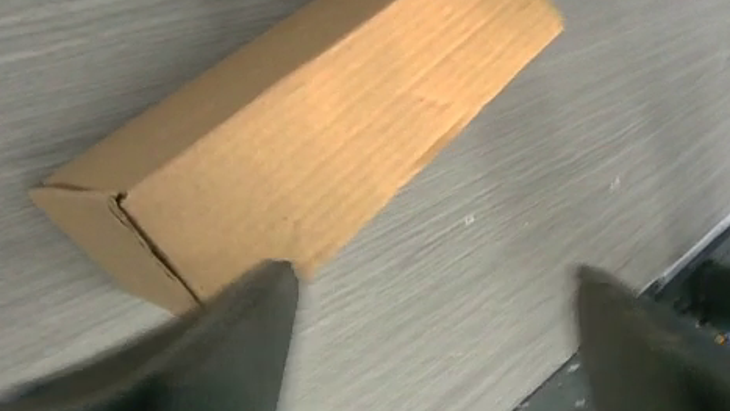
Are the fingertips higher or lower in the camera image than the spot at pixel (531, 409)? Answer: higher
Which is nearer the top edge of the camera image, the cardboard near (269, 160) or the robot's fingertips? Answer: the cardboard near (269, 160)
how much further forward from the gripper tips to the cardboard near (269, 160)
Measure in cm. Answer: approx. 3.7 cm
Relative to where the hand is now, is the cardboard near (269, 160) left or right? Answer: left
